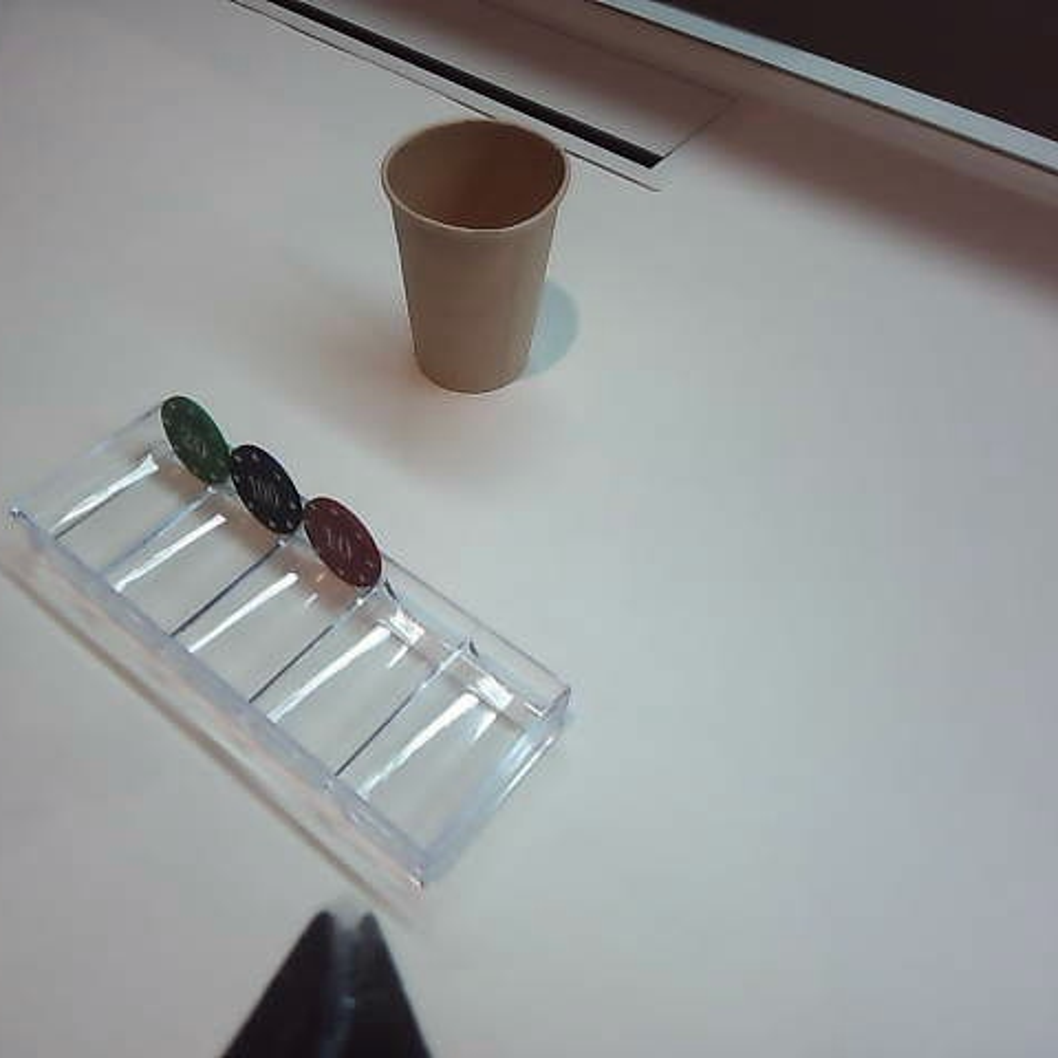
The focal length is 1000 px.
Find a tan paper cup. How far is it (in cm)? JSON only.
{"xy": [474, 252], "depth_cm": 37.4}
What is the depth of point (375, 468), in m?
0.42
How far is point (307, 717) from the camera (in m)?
0.35
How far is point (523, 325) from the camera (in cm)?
42.3
